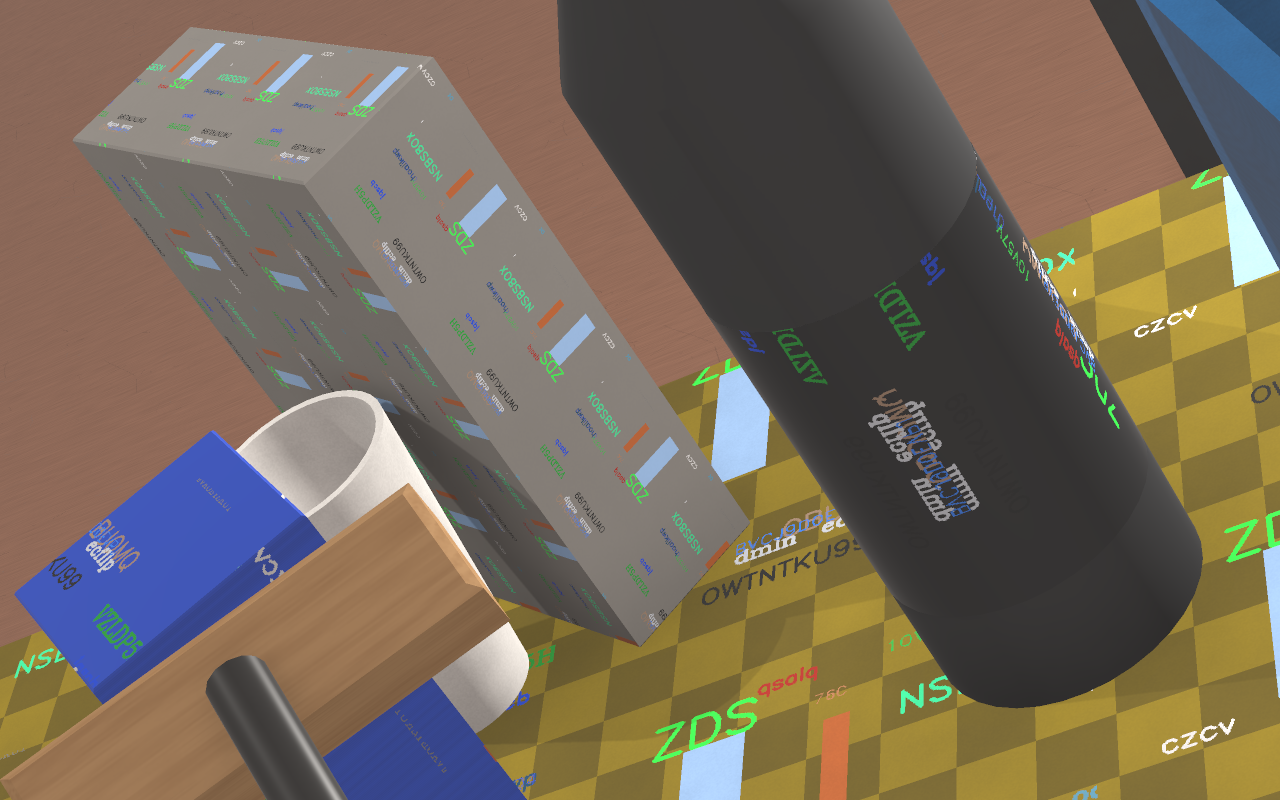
**What's the z-distance of the box at (419, 310) from the camera?**
102.3 centimeters

**Camera-to-surface at (1275, 163) range?**
86.5 centimeters

**depth from camera for the surface at (527, 290)**
104.7 centimeters

**Checking: how far is the box at (419, 310) from the surface at (731, 529)?**
15.1 centimeters

